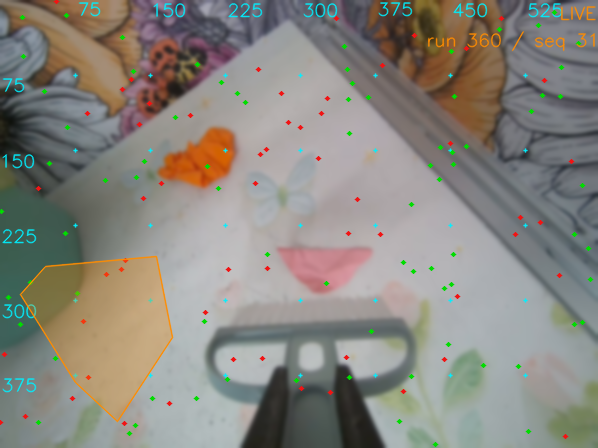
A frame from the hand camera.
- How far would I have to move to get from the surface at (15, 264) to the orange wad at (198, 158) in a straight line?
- About 24.6 cm.
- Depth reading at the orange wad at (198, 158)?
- About 39.0 cm.
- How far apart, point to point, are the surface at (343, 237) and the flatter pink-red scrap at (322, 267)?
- About 4.1 cm.
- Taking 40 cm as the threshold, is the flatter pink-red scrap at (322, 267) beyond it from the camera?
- No.
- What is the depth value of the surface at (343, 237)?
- About 29.6 cm.
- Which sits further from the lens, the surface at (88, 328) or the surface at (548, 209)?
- The surface at (88, 328).
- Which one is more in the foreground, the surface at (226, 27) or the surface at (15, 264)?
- The surface at (15, 264).
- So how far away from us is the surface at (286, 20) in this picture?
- About 46.9 cm.
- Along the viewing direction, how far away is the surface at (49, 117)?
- About 43.0 cm.
